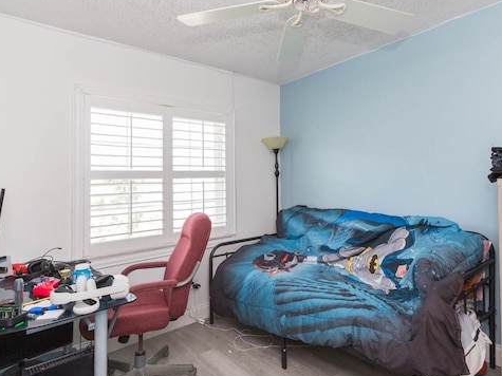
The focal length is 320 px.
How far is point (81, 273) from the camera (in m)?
1.65
